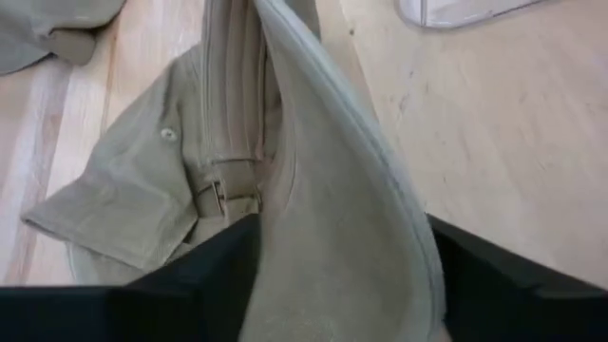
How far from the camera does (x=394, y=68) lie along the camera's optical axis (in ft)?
0.58

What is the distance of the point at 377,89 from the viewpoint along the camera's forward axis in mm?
174

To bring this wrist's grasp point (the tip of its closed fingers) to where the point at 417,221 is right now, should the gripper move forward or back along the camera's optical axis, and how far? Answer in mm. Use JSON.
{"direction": "back", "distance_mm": 29}

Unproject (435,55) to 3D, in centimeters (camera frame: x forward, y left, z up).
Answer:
(17.1, -7.3, 6.6)

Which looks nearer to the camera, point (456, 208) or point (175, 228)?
point (456, 208)

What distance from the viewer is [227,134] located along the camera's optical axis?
0.485 feet

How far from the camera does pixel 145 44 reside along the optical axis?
0.850 feet

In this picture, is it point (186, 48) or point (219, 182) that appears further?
point (186, 48)

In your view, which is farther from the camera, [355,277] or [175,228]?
[175,228]

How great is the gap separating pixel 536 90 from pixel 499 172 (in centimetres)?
4.7

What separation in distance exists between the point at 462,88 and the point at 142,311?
169mm

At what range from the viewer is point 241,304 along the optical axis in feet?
0.28

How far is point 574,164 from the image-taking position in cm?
13.0

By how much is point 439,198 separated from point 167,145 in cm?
15.2

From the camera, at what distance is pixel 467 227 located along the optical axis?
0.437 ft

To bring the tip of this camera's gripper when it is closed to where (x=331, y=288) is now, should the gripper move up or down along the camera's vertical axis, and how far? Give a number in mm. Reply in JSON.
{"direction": "down", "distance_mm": 29}

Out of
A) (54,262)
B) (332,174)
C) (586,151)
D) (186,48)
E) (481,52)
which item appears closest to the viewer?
(332,174)

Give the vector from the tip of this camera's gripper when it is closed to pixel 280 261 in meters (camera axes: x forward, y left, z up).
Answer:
(0.028, 0.022, -0.022)

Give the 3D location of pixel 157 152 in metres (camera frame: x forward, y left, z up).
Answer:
(0.181, 0.088, 0.012)

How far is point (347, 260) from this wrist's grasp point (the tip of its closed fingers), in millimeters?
18

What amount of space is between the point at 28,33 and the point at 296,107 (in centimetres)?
28.8

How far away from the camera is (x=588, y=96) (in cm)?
13.9

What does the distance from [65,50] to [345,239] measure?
290 mm

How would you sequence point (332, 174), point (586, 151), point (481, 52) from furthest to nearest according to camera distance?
point (481, 52), point (586, 151), point (332, 174)

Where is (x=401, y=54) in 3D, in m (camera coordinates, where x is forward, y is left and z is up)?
(0.178, -0.056, 0.069)

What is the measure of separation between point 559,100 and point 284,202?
137 mm

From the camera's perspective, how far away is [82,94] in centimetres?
25.9
